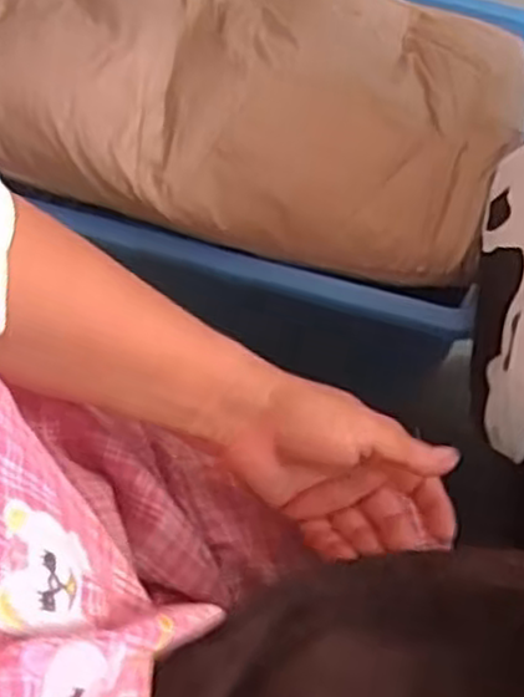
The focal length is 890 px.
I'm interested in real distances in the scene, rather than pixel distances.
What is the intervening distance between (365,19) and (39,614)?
2.093 ft

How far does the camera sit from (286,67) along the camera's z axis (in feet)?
2.493

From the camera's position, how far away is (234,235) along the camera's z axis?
30.55 inches

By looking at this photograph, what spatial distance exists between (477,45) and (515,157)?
0.553ft

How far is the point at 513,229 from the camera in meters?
0.705

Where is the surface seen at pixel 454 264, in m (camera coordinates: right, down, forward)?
(0.171, -0.075, 0.772)

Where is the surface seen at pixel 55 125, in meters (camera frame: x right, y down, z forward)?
(-0.177, -0.193, 0.761)

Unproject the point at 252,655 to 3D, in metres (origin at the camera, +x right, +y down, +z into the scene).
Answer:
(-0.004, 0.136, 0.409)

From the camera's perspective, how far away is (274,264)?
778 mm

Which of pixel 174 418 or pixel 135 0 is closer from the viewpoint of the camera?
pixel 174 418

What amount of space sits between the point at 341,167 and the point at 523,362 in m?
0.235

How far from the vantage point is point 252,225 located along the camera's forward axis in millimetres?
771

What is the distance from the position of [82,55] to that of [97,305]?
0.402m

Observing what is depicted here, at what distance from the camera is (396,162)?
2.500 feet

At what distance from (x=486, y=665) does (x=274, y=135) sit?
0.483 meters

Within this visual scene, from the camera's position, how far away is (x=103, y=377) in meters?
0.471

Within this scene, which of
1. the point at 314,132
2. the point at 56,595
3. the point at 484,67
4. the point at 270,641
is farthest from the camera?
the point at 484,67

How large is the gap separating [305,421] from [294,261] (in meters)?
0.329

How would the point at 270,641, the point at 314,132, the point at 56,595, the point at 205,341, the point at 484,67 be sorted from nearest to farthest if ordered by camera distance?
the point at 56,595 < the point at 270,641 < the point at 205,341 < the point at 314,132 < the point at 484,67

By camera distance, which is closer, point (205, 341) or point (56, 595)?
point (56, 595)

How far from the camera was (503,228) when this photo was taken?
2.331 feet

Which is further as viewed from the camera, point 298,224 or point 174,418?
point 298,224

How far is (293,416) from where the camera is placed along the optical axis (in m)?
0.471
